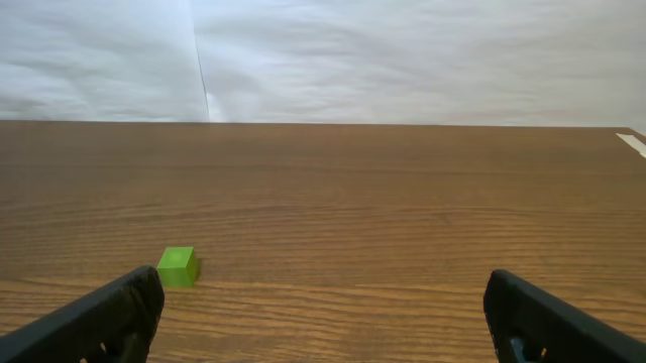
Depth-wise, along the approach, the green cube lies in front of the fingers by 0.131 meters.
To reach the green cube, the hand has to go left.
